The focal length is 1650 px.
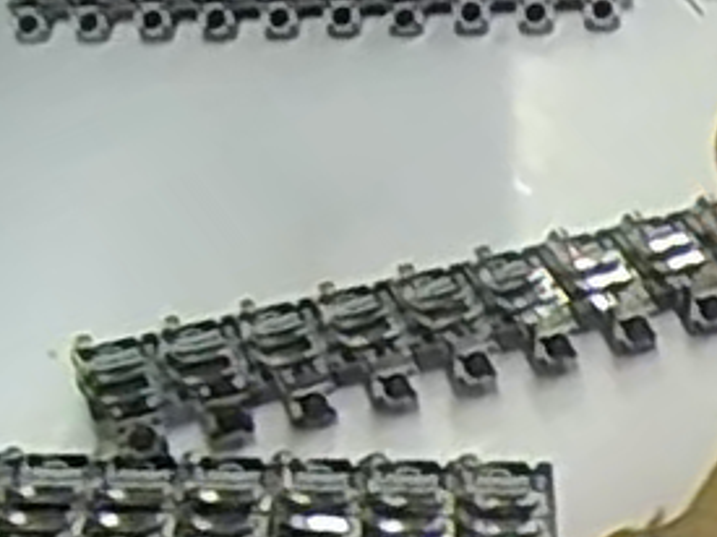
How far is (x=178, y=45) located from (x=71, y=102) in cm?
2.2

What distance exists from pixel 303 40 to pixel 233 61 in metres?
0.013

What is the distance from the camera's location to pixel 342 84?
281mm

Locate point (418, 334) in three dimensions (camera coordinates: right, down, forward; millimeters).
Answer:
(8, 9, 221)

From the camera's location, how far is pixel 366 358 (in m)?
0.218

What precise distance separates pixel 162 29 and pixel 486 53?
5.6cm

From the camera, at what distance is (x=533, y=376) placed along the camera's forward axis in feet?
0.717

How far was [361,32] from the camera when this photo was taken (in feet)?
0.919

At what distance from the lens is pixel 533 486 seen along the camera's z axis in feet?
0.660

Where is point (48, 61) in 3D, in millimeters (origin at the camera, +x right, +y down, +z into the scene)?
(-54, -36, 288)

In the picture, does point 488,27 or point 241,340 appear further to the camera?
point 488,27

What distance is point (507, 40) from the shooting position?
27.7 cm

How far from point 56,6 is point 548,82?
0.287ft

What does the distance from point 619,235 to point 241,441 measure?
0.063 meters

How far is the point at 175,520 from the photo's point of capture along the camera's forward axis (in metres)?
0.198

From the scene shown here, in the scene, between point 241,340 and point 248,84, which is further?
point 248,84

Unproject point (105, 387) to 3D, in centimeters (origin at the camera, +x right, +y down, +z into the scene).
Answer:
(-3.3, 1.5, 21.5)

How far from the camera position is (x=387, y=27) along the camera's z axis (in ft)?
0.920

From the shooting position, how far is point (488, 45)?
0.911ft

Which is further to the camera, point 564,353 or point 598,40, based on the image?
point 598,40
